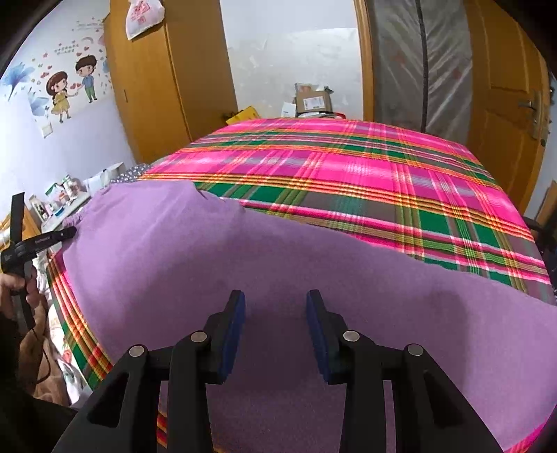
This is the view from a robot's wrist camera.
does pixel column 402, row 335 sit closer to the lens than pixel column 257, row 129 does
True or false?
true
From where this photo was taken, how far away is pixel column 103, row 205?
30.2 centimetres
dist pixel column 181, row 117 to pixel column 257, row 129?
83.5 centimetres
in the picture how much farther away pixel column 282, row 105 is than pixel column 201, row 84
24.5 centimetres
